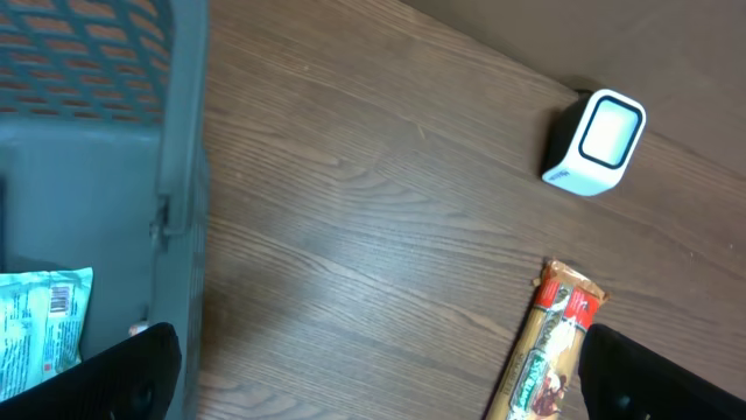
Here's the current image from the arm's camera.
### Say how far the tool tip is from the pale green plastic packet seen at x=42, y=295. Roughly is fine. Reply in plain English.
Around 39 cm to the pale green plastic packet seen at x=42, y=295.

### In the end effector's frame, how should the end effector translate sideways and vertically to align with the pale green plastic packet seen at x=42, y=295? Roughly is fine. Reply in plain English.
The in-plane displacement from the gripper axis to the pale green plastic packet seen at x=42, y=295 amounts to 30 cm to the left and 15 cm down.

